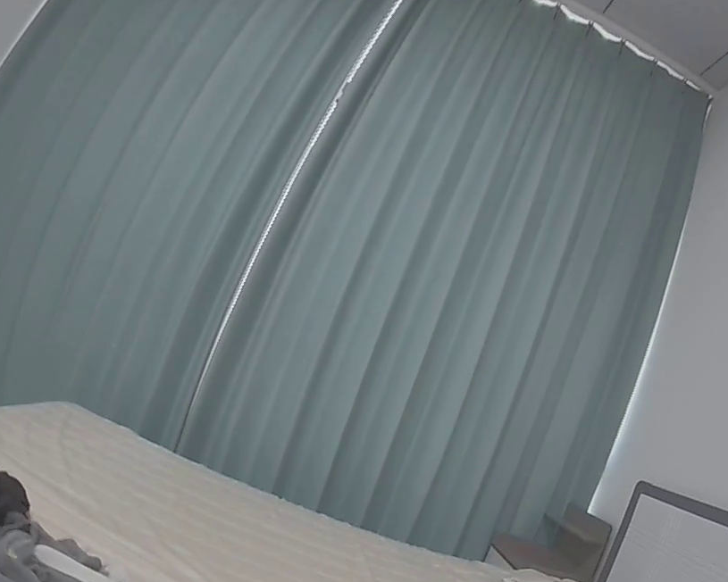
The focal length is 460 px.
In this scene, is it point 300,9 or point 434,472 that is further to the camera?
point 300,9

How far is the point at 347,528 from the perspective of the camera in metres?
1.282

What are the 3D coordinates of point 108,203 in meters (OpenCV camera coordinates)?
(-1.043, -0.373, 1.827)

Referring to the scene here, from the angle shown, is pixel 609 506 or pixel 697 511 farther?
pixel 609 506

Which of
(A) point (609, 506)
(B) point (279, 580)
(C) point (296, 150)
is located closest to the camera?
(B) point (279, 580)

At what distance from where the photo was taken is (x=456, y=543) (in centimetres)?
158.4

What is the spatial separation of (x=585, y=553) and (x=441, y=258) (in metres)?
1.269

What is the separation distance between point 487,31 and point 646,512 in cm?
214.3

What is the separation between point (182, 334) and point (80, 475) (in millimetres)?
818

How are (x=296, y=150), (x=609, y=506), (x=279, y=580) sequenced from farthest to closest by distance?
1. (x=296, y=150)
2. (x=609, y=506)
3. (x=279, y=580)

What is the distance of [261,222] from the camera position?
1806 millimetres

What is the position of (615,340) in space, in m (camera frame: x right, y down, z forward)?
(1.050, 0.186, 1.751)

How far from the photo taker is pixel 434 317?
1.742 m

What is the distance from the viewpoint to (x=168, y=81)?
192.5 cm

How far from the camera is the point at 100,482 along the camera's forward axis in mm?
952

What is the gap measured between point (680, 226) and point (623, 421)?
0.975 metres

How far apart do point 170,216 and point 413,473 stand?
4.478 feet

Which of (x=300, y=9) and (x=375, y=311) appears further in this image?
(x=300, y=9)

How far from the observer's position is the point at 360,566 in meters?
1.027

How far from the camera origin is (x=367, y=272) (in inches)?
69.84

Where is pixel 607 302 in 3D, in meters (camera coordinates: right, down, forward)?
(1.021, 0.023, 1.780)

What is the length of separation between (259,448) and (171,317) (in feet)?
1.933

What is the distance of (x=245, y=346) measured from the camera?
1721mm
